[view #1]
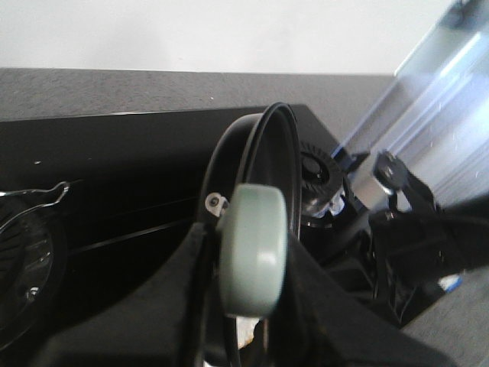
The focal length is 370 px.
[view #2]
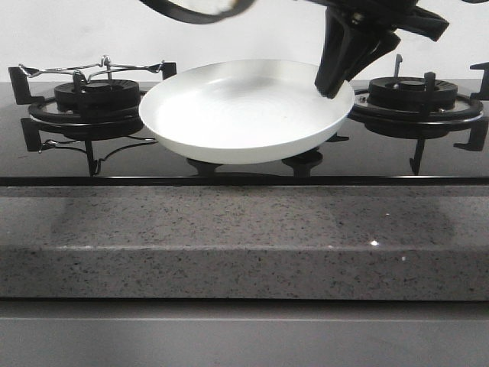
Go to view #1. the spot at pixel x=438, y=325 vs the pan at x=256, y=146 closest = pan at x=256, y=146
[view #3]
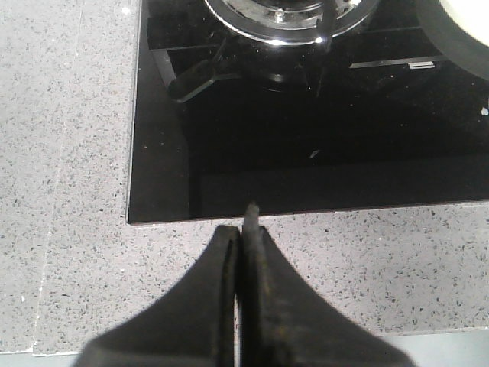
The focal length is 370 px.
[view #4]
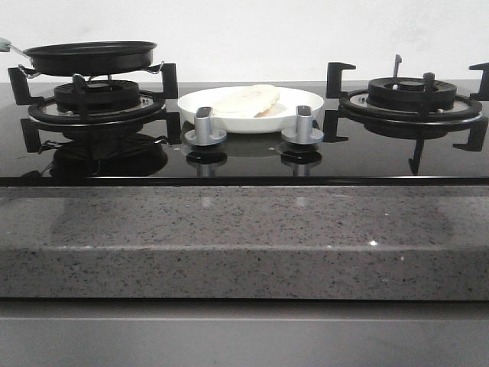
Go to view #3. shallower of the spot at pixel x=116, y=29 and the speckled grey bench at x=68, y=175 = speckled grey bench at x=68, y=175
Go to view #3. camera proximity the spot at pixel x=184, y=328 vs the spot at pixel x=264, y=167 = spot at pixel x=184, y=328
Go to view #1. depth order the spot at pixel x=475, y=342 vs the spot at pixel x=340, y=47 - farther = spot at pixel x=340, y=47
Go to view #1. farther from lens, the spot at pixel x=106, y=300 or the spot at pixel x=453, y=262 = spot at pixel x=106, y=300
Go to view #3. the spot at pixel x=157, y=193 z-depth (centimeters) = 29.5
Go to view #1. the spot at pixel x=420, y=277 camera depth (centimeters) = 30.3
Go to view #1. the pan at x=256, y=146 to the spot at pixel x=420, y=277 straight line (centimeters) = 20.7
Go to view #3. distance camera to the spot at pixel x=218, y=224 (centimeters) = 28.4
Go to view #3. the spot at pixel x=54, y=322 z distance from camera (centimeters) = 26.3
